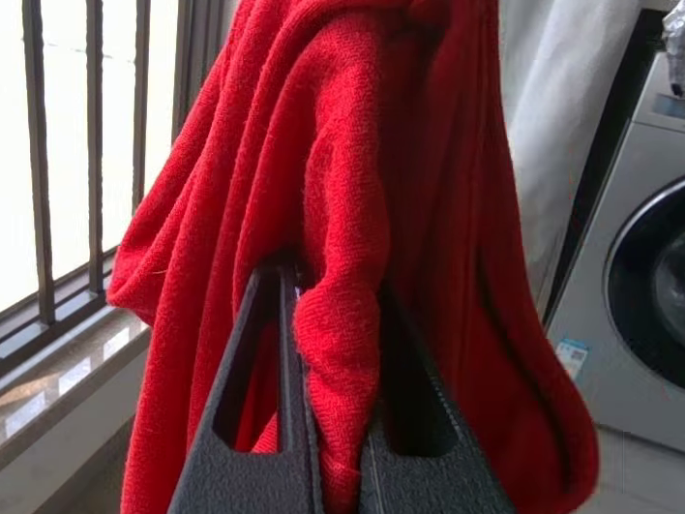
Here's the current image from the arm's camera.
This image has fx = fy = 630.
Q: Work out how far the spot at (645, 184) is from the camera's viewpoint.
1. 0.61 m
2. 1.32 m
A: 2. 1.32 m
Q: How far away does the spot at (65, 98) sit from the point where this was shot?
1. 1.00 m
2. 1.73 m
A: 1. 1.00 m
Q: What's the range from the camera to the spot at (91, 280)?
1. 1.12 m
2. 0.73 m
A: 1. 1.12 m
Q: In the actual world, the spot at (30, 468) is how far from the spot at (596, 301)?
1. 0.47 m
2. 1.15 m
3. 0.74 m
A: 2. 1.15 m
